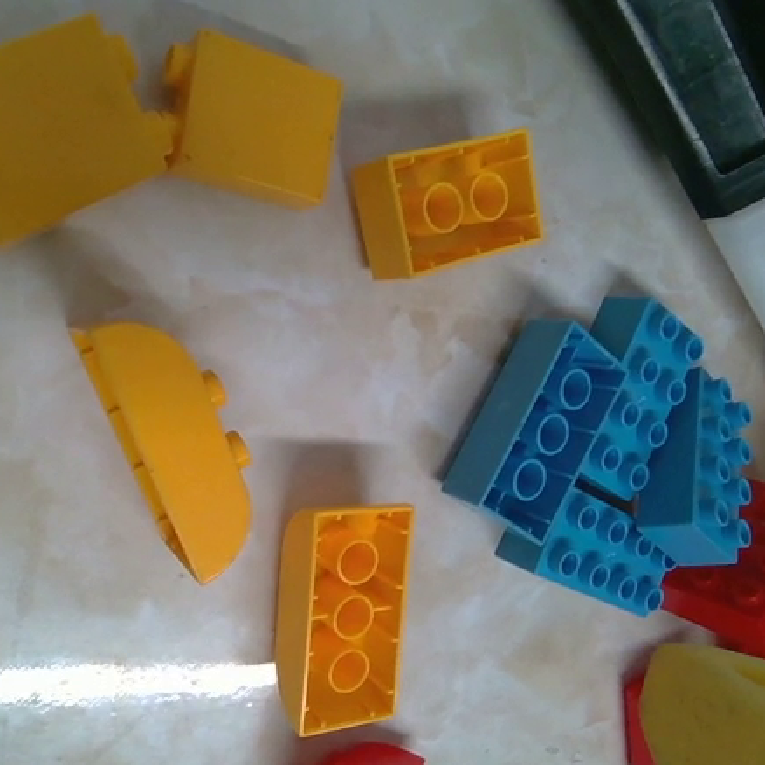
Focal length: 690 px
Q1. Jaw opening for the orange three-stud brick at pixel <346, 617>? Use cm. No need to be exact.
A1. 4 centimetres

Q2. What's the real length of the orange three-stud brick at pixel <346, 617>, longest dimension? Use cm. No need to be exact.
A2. 6 centimetres

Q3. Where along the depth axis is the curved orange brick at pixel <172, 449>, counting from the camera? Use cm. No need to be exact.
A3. 15 centimetres

